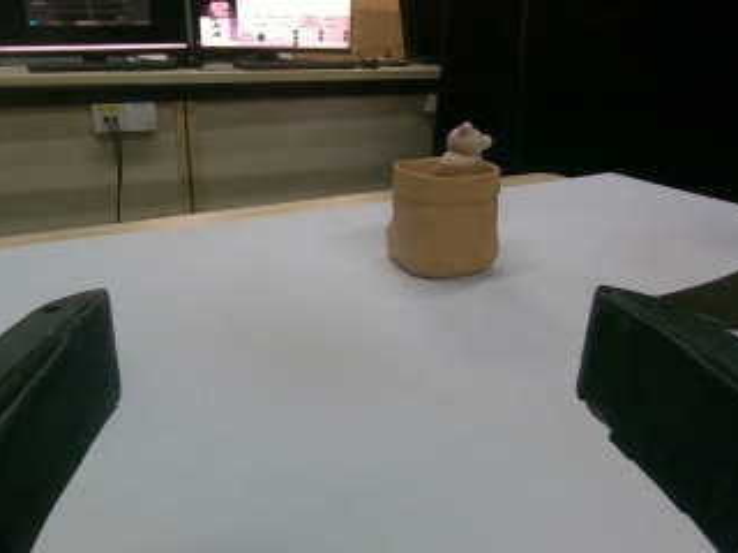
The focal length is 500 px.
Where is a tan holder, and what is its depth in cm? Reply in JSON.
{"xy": [441, 233], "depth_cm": 36.0}
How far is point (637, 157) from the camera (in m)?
1.04
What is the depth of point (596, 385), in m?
0.09
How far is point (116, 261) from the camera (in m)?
0.40
